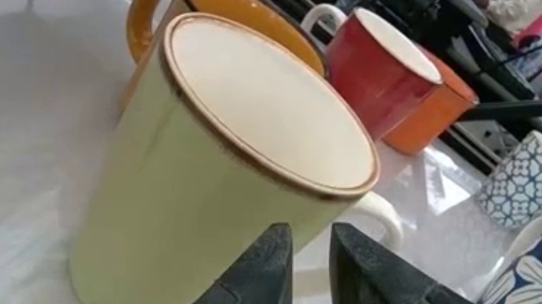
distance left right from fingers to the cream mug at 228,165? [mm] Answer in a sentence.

The left/right displacement of the cream mug at 228,165 relative to the tool tip is 23 mm to the left.

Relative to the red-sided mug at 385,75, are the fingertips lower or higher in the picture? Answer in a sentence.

The fingertips are lower in the picture.

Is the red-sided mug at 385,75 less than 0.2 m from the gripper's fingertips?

no

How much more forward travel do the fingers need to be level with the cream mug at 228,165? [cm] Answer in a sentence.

Depth-wise, along the approach, the cream mug at 228,165 lies in front of the fingers by 4.0 cm.

